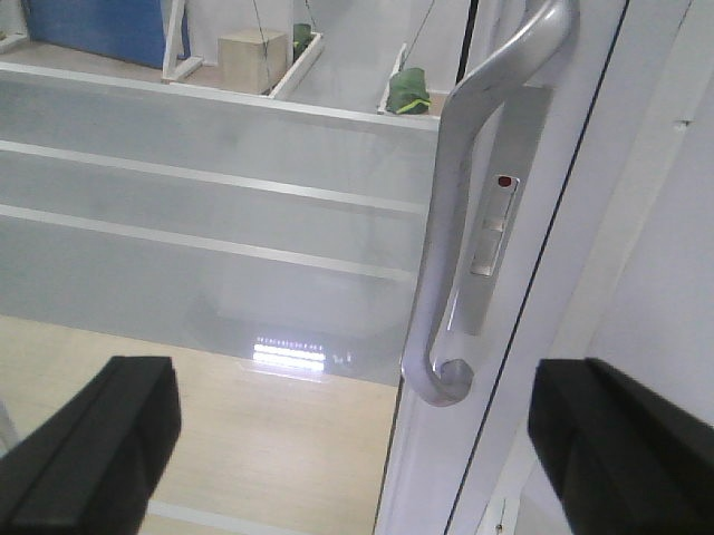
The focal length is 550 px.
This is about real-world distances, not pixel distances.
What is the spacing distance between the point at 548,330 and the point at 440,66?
21.6 cm

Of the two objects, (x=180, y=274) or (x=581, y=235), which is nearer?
(x=581, y=235)

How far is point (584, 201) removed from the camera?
36.4cm

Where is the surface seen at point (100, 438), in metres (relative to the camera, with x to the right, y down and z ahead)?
(-0.041, 0.030, 0.087)

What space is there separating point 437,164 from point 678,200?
0.164m

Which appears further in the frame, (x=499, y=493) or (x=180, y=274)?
(x=499, y=493)

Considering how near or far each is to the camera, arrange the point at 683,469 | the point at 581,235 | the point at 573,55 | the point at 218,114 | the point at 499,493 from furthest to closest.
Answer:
the point at 499,493 > the point at 218,114 > the point at 581,235 > the point at 573,55 > the point at 683,469

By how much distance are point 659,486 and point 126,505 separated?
0.270 ft

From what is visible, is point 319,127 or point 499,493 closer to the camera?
point 319,127

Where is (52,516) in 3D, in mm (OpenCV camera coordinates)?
(-40, 35, 71)

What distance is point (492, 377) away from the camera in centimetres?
46.9

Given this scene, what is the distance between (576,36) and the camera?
1.053 feet

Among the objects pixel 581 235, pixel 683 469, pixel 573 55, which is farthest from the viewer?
pixel 581 235

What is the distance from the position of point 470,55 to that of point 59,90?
1.031ft

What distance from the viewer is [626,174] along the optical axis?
0.354 m

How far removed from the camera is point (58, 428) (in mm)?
89

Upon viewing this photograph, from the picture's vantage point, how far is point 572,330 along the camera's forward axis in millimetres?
426

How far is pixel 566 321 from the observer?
1.382 feet

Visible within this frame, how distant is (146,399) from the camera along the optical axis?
3.85 inches

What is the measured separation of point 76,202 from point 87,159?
0.044 meters

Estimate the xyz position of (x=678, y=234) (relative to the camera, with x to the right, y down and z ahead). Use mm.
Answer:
(211, -8, 369)

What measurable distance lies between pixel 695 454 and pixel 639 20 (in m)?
0.299

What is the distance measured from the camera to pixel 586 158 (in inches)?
13.77
